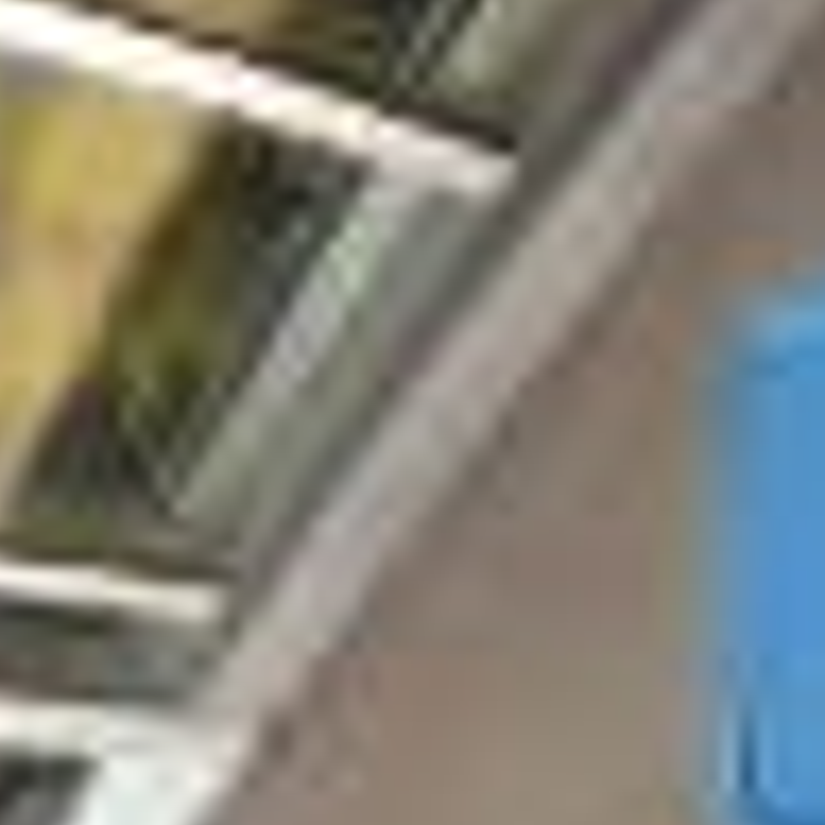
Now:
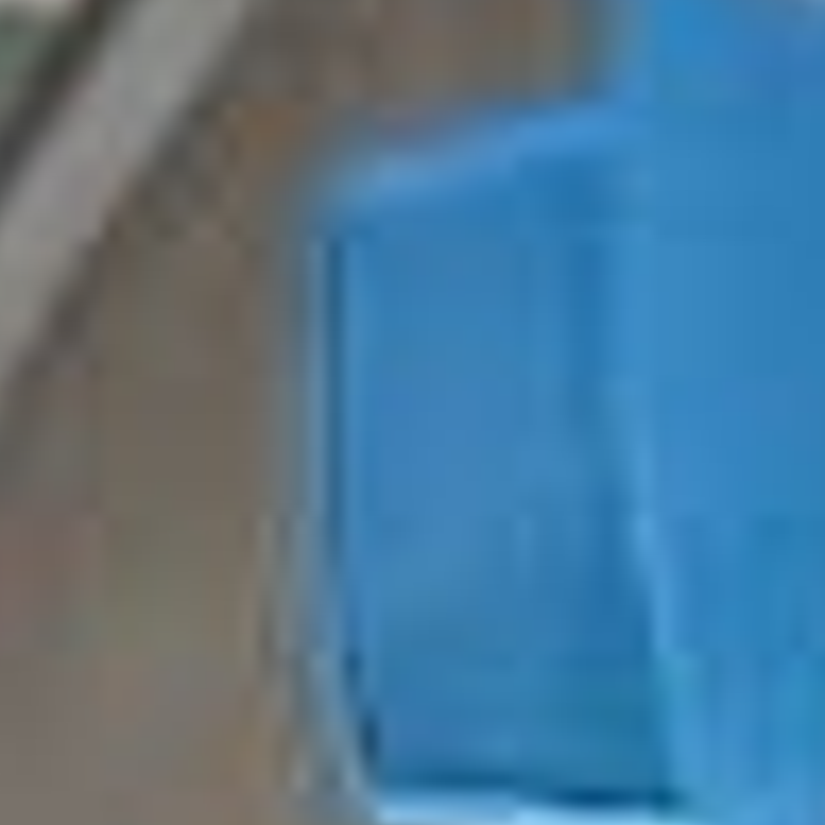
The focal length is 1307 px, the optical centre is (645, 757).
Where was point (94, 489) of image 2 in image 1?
[483, 634]
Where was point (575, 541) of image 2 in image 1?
out of view
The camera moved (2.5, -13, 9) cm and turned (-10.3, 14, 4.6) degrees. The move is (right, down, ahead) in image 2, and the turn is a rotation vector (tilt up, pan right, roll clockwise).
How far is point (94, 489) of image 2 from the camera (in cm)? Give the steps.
In image 1: (483, 634)
Lens distortion: too large to triangulate
Depth ~ 185.9 cm
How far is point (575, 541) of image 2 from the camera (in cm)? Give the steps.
In image 1: out of view, so can't triangulate
Depth ~ 79.7 cm
